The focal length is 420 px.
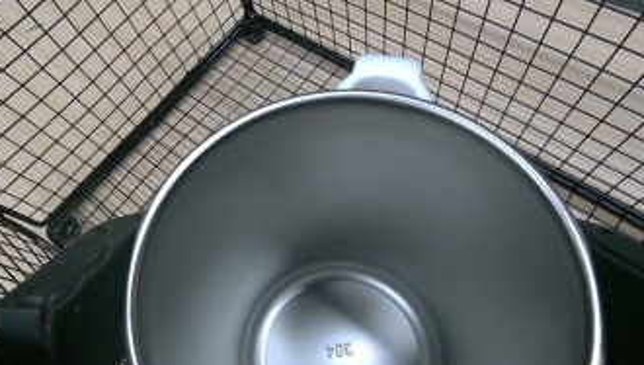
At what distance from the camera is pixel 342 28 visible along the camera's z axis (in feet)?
0.970

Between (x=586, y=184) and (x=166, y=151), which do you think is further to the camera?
(x=166, y=151)

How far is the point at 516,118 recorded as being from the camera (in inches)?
9.86

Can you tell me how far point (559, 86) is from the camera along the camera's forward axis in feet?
0.840

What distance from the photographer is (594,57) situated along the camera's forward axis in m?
0.260

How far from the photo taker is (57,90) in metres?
0.303

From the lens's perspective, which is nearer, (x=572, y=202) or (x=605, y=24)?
(x=572, y=202)

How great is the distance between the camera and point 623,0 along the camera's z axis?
954mm

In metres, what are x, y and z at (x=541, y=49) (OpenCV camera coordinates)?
(0.134, -0.081, 0.267)

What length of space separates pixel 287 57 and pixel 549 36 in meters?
0.165

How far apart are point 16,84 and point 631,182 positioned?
0.408 metres

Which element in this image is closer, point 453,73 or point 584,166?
point 584,166

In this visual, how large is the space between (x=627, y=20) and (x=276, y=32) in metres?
0.219

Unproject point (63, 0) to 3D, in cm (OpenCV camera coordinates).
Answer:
(-21.1, -14.8, 34.4)

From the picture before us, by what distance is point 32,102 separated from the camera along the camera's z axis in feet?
0.996

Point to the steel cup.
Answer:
(363, 270)

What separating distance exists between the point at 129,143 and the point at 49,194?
0.202ft

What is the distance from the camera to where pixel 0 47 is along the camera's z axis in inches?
13.00
